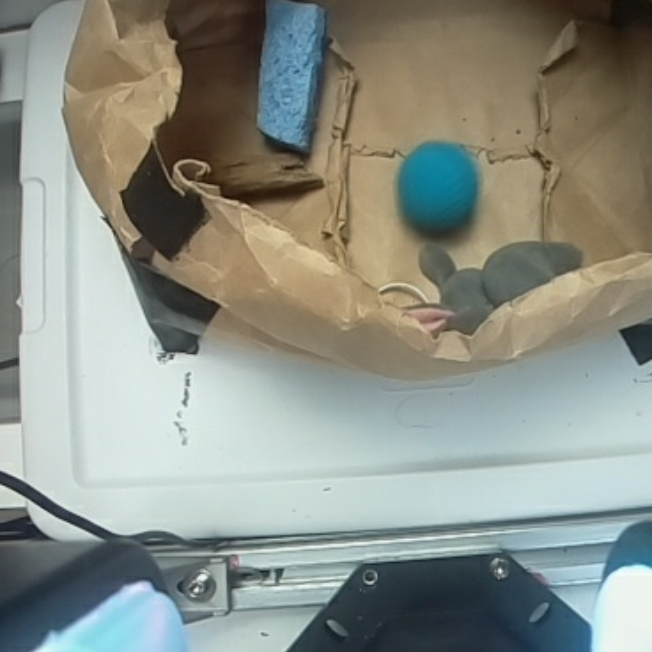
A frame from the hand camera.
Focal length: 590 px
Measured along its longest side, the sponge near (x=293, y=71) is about 6.7 cm.
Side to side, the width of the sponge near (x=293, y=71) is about 3.0 cm.
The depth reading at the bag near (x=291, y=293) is 17.3 cm.
